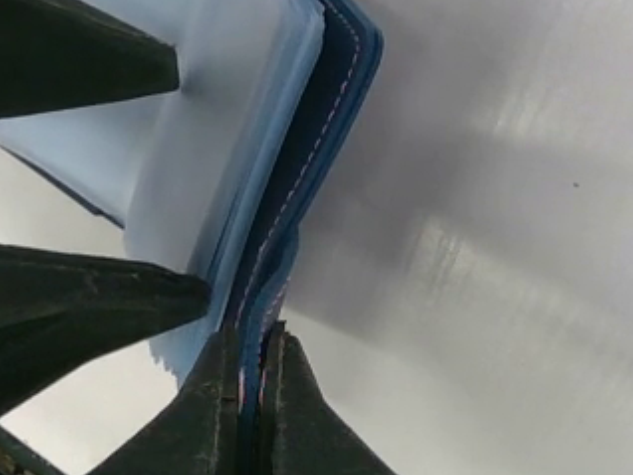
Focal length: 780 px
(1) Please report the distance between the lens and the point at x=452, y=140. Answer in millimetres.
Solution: about 187 mm
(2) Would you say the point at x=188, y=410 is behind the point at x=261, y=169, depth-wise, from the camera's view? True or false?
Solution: false
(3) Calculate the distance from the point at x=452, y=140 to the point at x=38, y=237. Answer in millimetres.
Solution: about 150 mm
